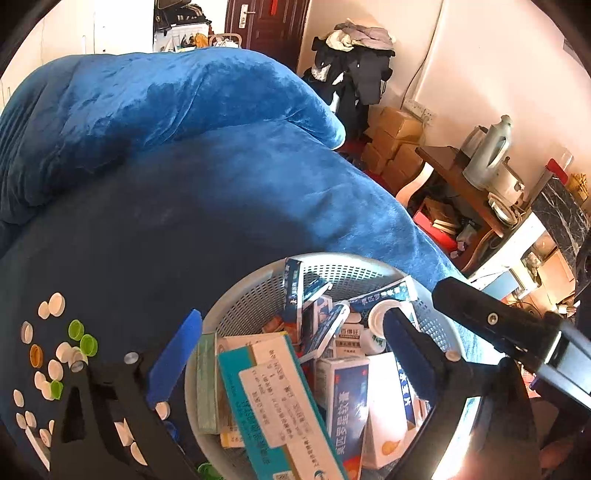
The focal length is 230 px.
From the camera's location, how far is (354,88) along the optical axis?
1.124m

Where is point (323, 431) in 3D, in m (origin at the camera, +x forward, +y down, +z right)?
(0.109, 0.118, 0.018)

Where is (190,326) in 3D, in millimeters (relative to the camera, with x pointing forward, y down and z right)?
(97, 39, -51)

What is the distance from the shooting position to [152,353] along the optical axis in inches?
2.67

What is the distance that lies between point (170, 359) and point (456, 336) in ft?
0.810

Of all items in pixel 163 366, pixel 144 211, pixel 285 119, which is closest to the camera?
pixel 163 366

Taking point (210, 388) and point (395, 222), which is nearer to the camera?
point (210, 388)

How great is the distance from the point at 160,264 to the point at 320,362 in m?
0.262

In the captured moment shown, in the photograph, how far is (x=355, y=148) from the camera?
152.8 cm

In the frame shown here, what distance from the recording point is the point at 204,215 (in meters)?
0.356

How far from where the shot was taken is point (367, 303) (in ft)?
0.780

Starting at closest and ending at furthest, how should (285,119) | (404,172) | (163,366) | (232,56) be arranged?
(163,366) → (232,56) → (285,119) → (404,172)

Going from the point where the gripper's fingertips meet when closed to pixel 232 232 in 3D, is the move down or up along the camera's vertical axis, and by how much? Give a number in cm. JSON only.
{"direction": "up", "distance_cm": 5.5}

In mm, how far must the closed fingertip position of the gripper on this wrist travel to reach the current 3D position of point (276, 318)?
117

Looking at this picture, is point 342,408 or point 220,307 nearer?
point 342,408

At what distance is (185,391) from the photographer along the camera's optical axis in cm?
14.2

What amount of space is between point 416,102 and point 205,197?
1.499m

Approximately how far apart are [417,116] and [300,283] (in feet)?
5.043

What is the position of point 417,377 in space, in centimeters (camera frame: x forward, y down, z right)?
(7.0, 5.2, 4.9)

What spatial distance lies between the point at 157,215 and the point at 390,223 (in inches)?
16.20

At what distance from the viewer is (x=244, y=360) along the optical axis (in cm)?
14.5

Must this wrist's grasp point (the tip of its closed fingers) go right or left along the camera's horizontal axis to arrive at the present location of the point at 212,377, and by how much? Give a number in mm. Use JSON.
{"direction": "left", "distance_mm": 60}

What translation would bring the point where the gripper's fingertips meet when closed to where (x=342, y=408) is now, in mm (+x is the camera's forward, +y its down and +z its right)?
(2, 83, 35)

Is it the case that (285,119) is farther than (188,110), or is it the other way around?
(285,119)

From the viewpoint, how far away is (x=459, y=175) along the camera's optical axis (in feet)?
2.512

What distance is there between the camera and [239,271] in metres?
0.300

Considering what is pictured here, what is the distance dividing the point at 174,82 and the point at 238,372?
1.803 feet
